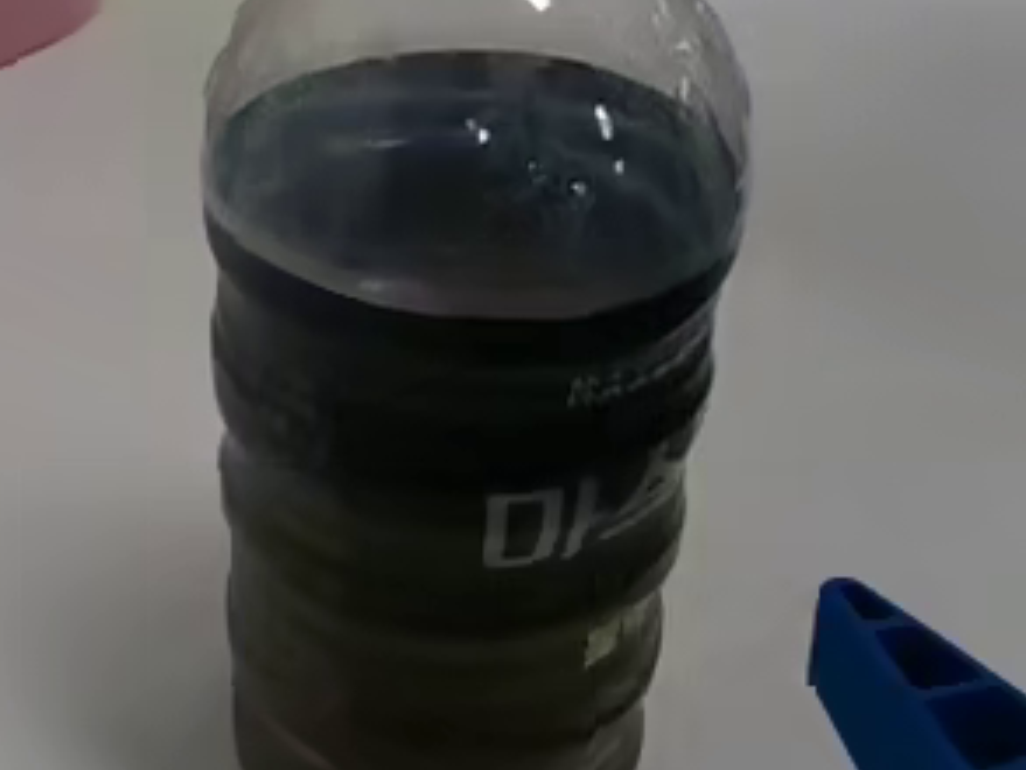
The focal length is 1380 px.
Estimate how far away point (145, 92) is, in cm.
45.9
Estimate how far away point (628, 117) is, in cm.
15.1
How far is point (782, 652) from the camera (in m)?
0.25
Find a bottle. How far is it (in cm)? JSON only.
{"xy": [474, 211], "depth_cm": 14.9}
